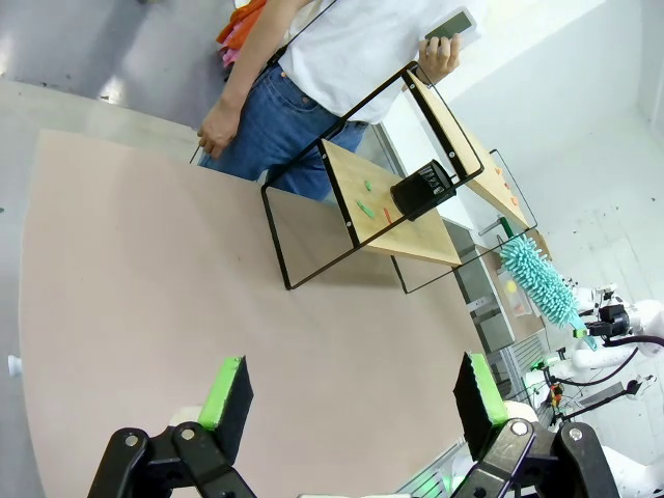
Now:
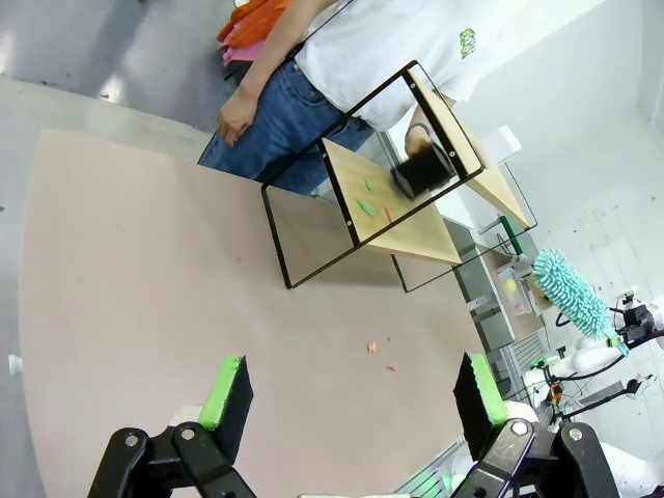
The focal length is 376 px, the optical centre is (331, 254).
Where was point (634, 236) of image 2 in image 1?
[634, 237]
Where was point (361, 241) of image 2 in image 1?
[361, 242]
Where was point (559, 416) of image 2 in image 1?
[559, 417]
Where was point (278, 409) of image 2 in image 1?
[278, 410]
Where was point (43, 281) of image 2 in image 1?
[42, 282]
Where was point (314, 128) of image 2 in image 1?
[312, 133]
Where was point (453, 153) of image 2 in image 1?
[453, 153]
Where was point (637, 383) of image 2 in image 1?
[637, 384]
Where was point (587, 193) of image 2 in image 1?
[587, 194]
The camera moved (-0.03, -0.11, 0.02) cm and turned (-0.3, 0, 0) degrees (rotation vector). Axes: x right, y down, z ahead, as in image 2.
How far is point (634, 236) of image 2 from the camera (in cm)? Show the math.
Same point in image 1: (634, 237)
Lens distortion: too large to triangulate
Estimated depth ≈ 264.4 cm
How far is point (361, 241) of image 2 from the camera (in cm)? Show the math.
Same point in image 1: (361, 242)
Lens distortion: small
Corrected for the turn = (361, 242) rotated by (0.3, 0, 0) degrees = (361, 240)
Disparity in y = 240 - 241 = -1 px, too small to triangulate
Estimated depth ≈ 53.2 cm
